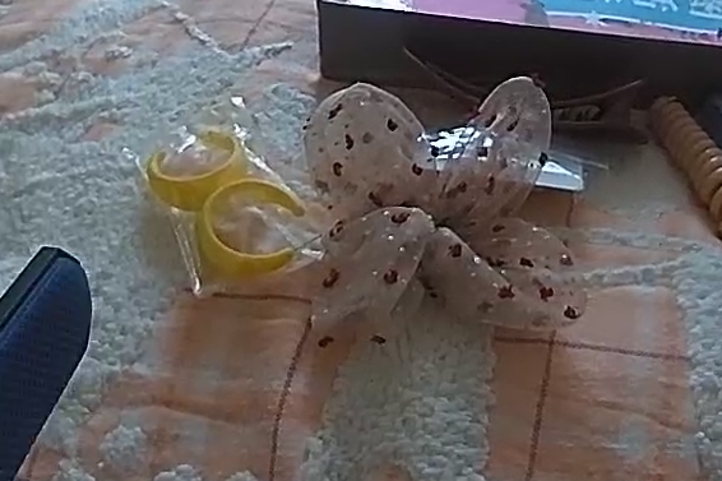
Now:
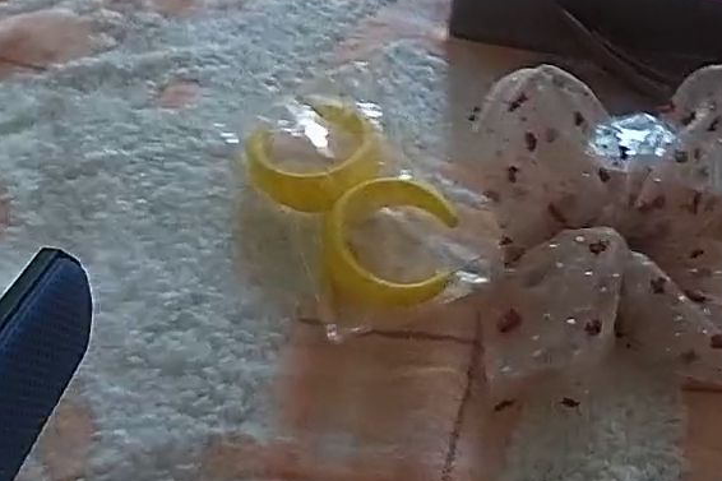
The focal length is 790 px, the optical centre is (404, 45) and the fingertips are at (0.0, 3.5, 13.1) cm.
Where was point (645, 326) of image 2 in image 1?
[447, 283]
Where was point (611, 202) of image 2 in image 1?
[427, 191]
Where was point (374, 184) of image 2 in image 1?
[238, 185]
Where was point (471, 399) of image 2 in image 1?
[306, 342]
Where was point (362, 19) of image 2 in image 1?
[249, 68]
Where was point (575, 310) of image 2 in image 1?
[379, 266]
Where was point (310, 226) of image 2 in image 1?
[188, 218]
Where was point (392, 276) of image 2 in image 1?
[247, 251]
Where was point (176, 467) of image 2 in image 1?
[83, 397]
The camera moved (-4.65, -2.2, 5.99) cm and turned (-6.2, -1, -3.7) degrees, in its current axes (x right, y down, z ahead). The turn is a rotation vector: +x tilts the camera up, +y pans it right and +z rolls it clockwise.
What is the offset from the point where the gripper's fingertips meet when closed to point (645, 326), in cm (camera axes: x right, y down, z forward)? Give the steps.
In image 1: (447, 283)
Lens distortion: too large to triangulate
Depth by eye ~ 18.3 cm
Right of the camera ~ 6.1 cm
Down from the camera ~ 7.1 cm
Offset = (right, down, depth) - fingertips = (6.1, 7.1, 18.3) - (0.0, 3.5, 13.1) = (6.1, 3.6, 5.2) cm
Between the fingers? no
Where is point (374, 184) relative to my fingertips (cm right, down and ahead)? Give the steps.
In image 1: (238, 185)
Lens distortion: small
Without the rotation = (238, 185) rotated by (6.2, 1, 3.7) degrees = (249, 88)
Shift in x = 249 - 374 = -125 px
Pixels from centre = 249 - 404 = -155 px
Depth = (focal length * move right - pixels from centre * move ahead) / shift = (790 * (-4.65) - (-155) * 5.99) / (-125) = (-3673.5 - (-928.45)) / (-125) = -2745.05 / (-125) = 22.0 cm
Right of the camera = (x - centre x) * depth / focal length = (374 - 404) * 22.0 / 790 = -0.8 cm
Down from the camera = (y - centre y) * depth / focal length = (184 - 45) * 22.0 / 790 = 3.9 cm
Offset = (right, down, depth) - fingertips = (-0.8, 3.9, 22.0) - (0.0, 3.5, 13.1) = (-0.8, 0.4, 8.9) cm
Between the fingers? no
